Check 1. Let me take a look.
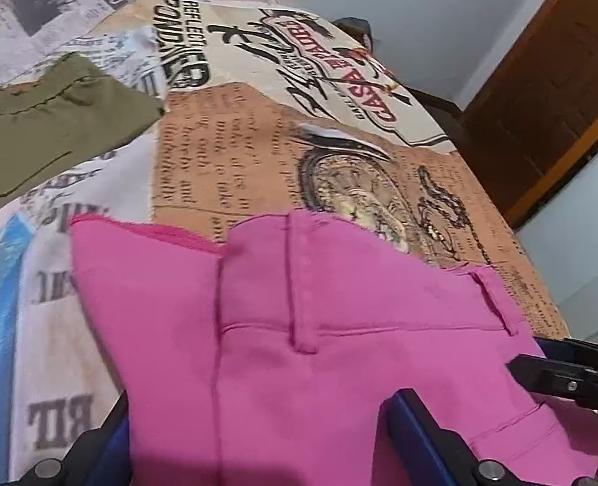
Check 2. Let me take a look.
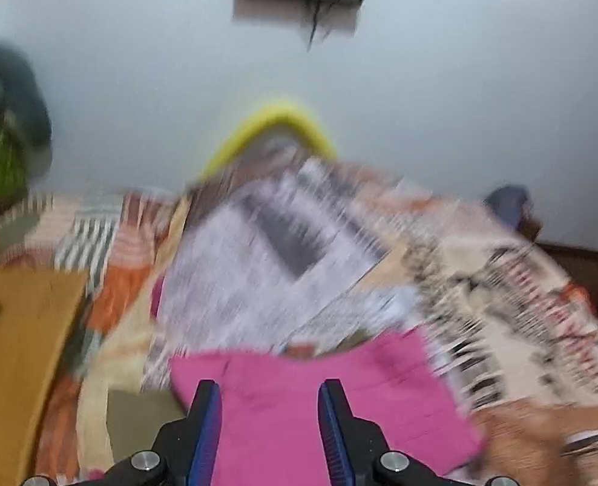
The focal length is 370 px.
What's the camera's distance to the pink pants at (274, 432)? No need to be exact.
Roughly 28 centimetres from the viewpoint.

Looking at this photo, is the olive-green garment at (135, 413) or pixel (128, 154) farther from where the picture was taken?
I think pixel (128, 154).

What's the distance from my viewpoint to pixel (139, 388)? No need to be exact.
35 centimetres or so.

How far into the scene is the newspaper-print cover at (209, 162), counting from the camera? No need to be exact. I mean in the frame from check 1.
22 centimetres, roughly.

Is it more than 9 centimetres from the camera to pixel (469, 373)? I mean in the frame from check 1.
yes

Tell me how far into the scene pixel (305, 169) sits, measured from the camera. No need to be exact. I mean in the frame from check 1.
25 centimetres or so.

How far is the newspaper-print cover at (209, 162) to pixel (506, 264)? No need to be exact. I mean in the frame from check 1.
Roughly 31 centimetres.

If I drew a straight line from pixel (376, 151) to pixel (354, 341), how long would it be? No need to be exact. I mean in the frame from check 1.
Somewhere around 24 centimetres.

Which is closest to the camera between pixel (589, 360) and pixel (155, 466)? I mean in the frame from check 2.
Pixel (155, 466) is the nearer one.

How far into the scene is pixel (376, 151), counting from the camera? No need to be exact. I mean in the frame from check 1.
Approximately 33 centimetres.

